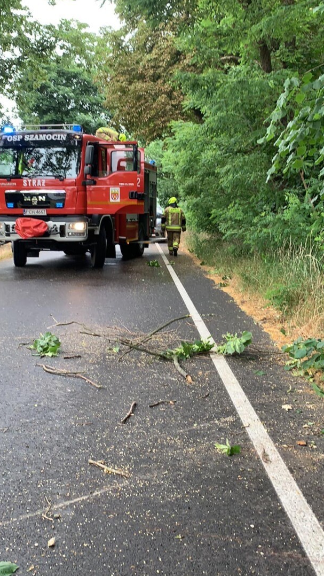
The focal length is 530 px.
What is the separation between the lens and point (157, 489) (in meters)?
3.10

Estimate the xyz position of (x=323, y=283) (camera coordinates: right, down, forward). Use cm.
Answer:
(231, -7, 761)

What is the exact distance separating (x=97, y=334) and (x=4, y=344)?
1.18 m

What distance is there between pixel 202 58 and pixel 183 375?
8.60 m

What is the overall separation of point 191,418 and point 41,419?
44.7 inches

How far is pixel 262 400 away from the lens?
4.51 m

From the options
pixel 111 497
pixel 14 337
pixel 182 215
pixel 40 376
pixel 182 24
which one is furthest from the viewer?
pixel 182 215

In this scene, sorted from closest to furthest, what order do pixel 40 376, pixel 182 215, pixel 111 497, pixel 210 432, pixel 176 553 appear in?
pixel 176 553, pixel 111 497, pixel 210 432, pixel 40 376, pixel 182 215

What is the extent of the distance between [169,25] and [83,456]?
19.3 meters

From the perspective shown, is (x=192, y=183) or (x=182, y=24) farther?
(x=192, y=183)

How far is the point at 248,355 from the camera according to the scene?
5910mm

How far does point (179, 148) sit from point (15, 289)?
23.4 feet

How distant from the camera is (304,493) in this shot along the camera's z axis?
305cm

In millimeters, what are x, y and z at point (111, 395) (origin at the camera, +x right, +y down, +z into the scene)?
(-437, 916, 4627)

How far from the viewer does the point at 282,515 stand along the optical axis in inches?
112

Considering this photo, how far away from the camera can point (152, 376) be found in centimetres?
519

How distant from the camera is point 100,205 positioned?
43.2 ft

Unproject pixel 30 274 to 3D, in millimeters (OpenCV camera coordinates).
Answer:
(-3206, -339, 12866)

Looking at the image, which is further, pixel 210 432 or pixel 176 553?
pixel 210 432

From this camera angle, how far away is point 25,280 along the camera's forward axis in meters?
11.8

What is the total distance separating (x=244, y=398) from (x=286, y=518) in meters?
1.76

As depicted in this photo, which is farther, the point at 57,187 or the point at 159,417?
the point at 57,187

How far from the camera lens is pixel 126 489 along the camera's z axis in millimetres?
3094
